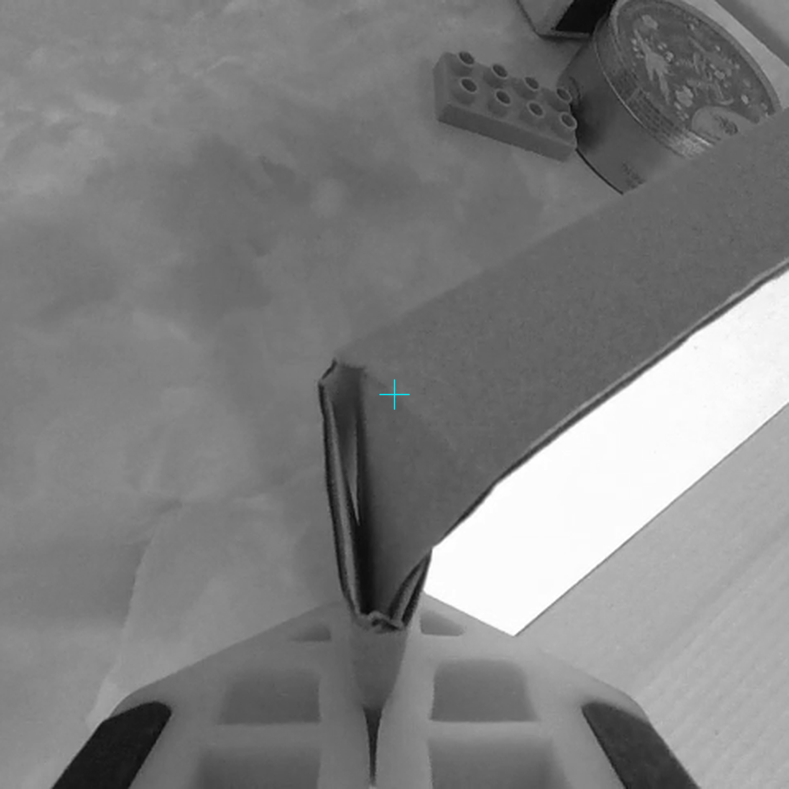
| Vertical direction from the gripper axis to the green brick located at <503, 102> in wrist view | up |
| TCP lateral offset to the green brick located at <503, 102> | 2.1 inches to the right |
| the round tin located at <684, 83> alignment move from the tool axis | 5.2 inches to the right / 2.9 inches up |
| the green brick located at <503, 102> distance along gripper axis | 9.0 inches |
